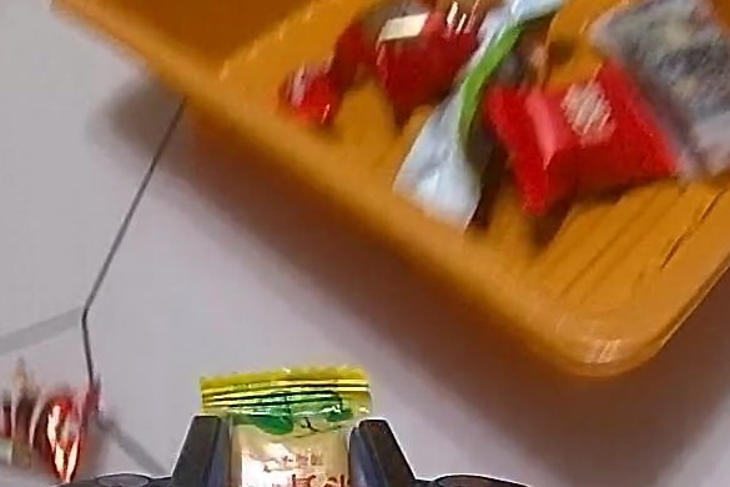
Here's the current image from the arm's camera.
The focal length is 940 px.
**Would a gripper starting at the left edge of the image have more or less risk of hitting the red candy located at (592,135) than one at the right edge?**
less

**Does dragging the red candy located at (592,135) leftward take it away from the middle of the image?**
no

